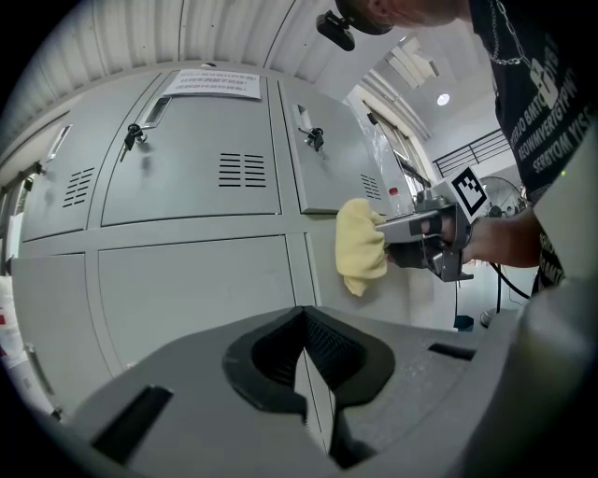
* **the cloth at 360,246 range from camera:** 16.2cm
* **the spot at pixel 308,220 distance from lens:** 22.2cm
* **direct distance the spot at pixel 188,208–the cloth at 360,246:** 21.9cm
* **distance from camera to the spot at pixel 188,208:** 14.9cm
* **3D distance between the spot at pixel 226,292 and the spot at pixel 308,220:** 15.5cm
